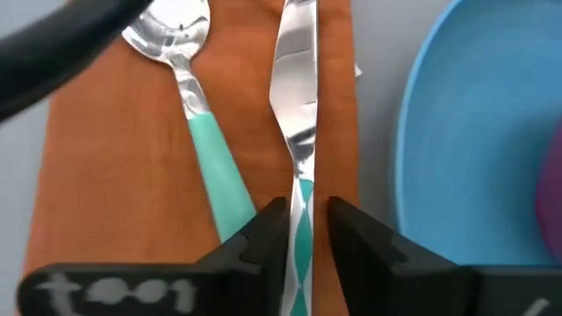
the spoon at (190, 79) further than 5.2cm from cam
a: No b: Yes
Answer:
b
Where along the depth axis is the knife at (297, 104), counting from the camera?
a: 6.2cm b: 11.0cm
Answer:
b
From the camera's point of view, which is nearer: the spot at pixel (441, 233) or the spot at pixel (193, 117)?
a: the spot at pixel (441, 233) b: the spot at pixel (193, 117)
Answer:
b
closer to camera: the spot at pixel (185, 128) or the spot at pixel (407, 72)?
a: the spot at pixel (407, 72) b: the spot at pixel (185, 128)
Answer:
b
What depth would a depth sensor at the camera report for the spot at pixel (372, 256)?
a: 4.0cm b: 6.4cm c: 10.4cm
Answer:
b
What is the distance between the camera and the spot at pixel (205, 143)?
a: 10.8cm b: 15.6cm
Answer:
a
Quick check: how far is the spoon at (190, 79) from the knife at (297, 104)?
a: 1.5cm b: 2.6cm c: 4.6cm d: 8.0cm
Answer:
c
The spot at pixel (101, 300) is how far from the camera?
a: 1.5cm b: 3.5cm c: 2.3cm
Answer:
b
